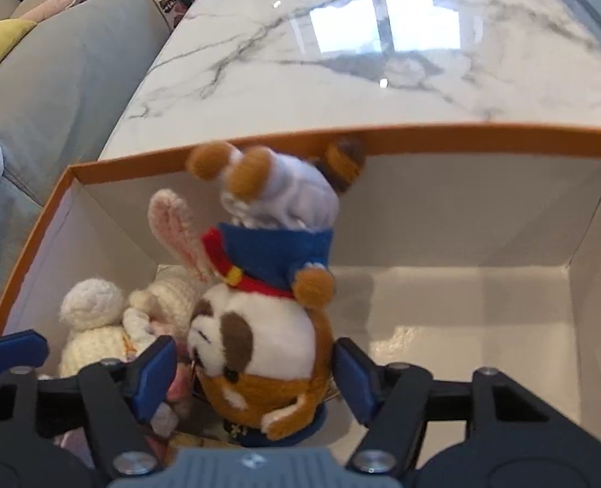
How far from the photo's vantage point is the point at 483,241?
0.210m

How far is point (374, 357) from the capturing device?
0.228 meters

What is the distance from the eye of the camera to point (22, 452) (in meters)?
0.048

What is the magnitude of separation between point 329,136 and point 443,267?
0.386 ft

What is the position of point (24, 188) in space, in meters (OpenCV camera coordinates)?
(-0.556, -0.116, 0.687)

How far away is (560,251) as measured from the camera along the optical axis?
0.203 m

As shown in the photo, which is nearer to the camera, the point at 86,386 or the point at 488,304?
the point at 86,386

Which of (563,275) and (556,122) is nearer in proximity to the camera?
(563,275)

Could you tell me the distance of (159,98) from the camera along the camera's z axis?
45.2 centimetres

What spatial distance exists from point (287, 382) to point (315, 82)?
0.330 m

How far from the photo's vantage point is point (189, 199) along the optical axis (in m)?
0.210

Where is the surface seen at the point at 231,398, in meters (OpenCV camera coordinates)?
(-0.025, 0.057, 0.141)

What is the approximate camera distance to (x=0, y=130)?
2.166 ft

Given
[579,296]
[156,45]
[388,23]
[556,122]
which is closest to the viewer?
[579,296]

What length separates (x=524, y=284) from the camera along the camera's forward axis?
0.223 metres

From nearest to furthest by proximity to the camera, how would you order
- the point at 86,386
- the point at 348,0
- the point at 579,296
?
the point at 86,386
the point at 579,296
the point at 348,0

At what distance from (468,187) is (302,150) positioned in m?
0.079

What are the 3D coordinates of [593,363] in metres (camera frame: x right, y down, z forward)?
(0.161, 0.063, 0.173)

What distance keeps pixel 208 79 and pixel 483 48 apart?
0.312m

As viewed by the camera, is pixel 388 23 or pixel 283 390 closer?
pixel 283 390

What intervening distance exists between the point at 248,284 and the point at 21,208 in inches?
30.10

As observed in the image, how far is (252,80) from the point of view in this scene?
1.372 feet

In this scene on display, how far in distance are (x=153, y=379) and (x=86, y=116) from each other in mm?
958
